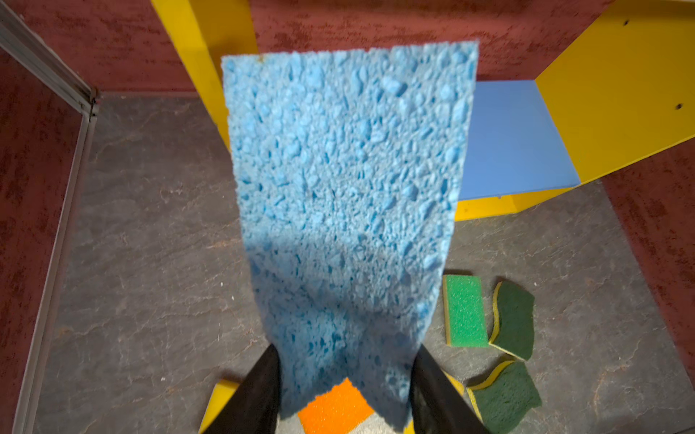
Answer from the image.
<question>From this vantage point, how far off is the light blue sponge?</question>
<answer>6.5 centimetres.</answer>
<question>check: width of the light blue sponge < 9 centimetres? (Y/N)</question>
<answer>Y.</answer>
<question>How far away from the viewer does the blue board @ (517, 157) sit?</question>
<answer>39.9 centimetres.</answer>
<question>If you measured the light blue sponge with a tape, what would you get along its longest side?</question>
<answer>10.5 centimetres.</answer>
